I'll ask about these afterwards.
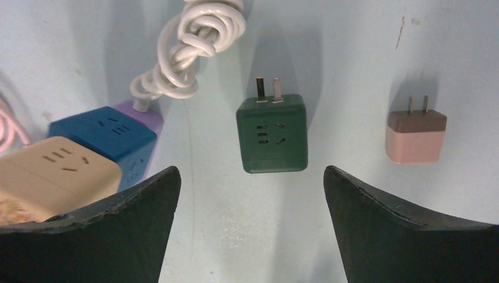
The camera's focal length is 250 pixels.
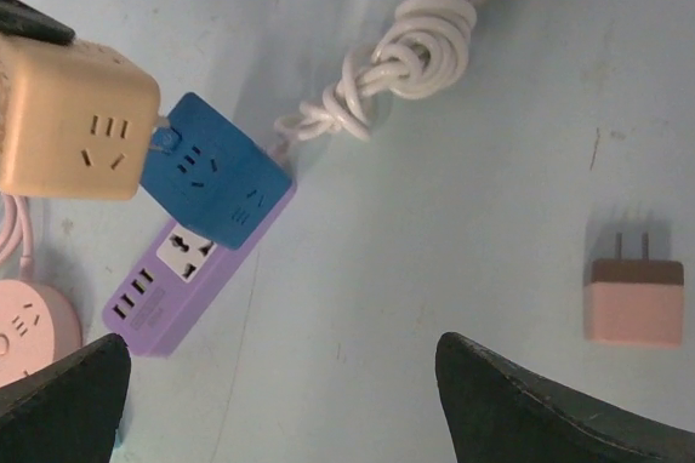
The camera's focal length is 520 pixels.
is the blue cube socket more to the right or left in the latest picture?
left
